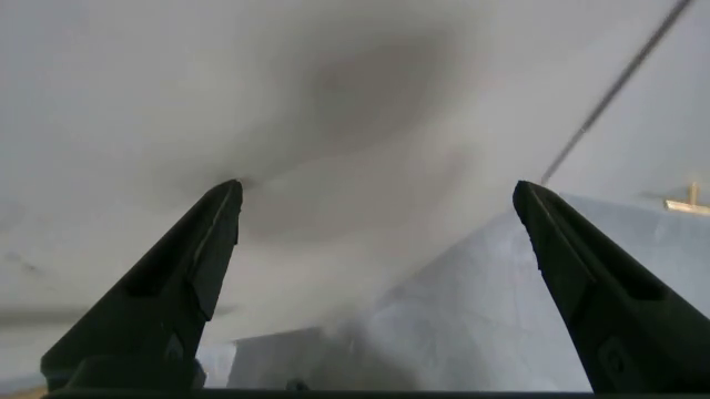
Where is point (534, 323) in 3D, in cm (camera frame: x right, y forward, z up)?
(32.0, 63.7, -22.0)

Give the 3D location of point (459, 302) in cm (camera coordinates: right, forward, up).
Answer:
(20.0, 68.1, -19.4)

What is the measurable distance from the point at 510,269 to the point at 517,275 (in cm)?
1.5

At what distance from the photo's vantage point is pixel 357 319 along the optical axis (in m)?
0.721

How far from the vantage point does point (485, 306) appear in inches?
26.24

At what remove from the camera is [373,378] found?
67.9 cm

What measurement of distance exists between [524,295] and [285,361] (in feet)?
1.571

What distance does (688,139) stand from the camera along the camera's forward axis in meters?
0.359

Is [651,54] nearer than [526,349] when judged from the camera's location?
Yes

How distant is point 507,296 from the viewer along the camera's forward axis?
0.661m

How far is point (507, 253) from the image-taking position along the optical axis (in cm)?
68.0

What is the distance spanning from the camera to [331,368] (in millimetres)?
703

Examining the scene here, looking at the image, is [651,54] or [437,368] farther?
[437,368]

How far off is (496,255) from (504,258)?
15mm

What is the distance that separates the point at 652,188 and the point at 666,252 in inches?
8.11

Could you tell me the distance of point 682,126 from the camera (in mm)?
343

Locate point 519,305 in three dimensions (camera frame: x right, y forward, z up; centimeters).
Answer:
(30.0, 65.1, -19.2)

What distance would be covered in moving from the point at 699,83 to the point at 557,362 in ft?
1.638

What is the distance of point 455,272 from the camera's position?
0.697 m

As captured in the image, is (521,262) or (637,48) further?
(521,262)

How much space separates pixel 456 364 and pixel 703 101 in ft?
1.732
